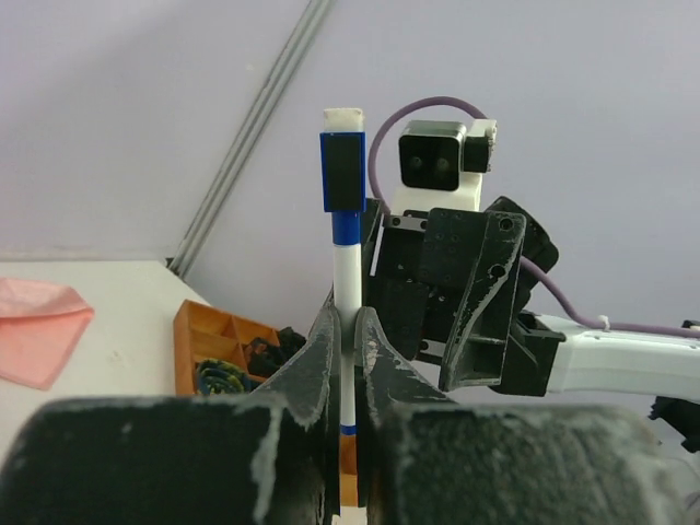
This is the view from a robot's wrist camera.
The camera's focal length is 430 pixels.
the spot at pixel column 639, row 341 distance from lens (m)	0.374
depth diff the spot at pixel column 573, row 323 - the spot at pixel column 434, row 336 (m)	0.112
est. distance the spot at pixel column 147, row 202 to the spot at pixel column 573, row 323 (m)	0.743
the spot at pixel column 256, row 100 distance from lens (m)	0.885
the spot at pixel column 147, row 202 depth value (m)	0.802
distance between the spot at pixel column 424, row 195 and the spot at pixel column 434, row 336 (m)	0.100
